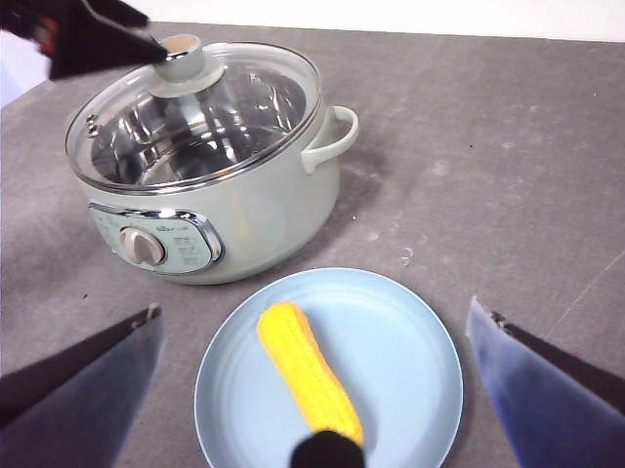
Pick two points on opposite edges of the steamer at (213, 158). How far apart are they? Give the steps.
Real span: about 24.2 cm
Edge pixels: (108, 245), (319, 71)
Span in pixels = sqrt((319 - 108)^2 + (245 - 71)^2) = 273 px
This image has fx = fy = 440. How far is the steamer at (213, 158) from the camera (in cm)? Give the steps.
Depth = focal length * real span / span in pixels = 440 * 24.2 / 273 = 39.0 cm
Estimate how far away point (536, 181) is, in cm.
46.9
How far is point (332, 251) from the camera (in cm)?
44.6
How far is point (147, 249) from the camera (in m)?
0.353
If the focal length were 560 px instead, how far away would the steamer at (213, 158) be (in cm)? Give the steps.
Depth = focal length * real span / span in pixels = 560 * 24.2 / 273 = 49.6 cm
